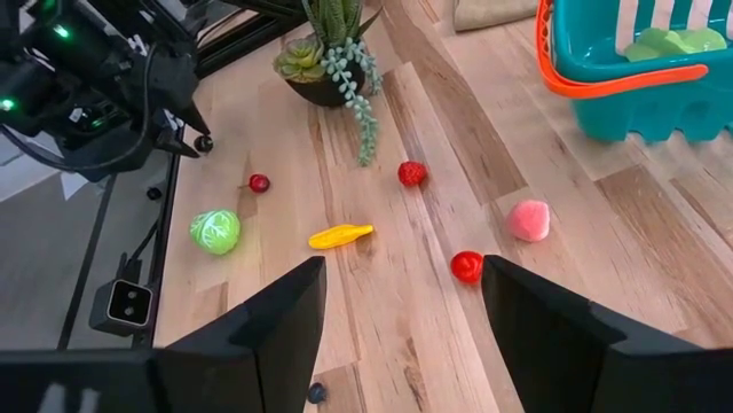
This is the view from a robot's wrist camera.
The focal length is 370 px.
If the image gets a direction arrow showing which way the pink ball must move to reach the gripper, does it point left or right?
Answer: left
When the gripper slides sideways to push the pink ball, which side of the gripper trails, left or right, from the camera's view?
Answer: left
